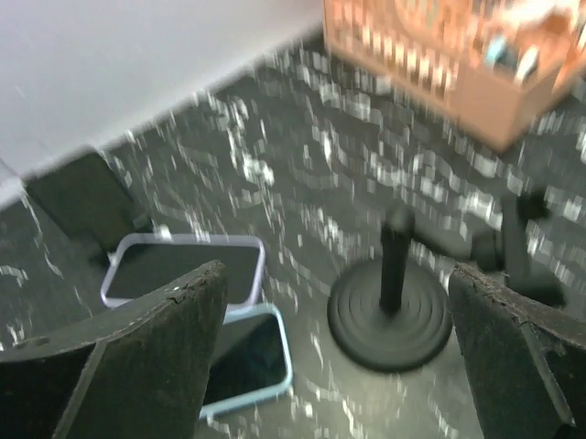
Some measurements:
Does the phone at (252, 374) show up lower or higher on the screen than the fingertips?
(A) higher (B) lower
(B) lower
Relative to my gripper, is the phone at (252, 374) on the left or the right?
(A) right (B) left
(B) left
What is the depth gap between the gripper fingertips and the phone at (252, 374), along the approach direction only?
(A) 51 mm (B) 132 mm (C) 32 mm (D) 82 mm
(C) 32 mm
